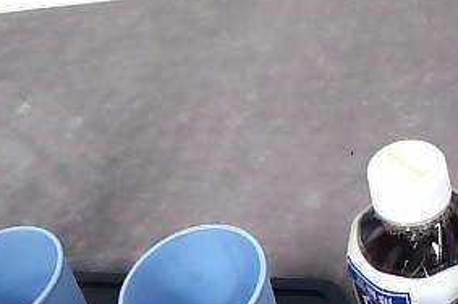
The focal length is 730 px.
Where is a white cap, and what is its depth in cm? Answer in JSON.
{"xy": [408, 178], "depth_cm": 26.9}
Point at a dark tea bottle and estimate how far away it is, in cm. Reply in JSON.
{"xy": [423, 240], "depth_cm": 28.0}
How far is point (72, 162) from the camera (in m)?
0.670
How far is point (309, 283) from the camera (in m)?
0.501
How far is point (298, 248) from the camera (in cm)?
53.4
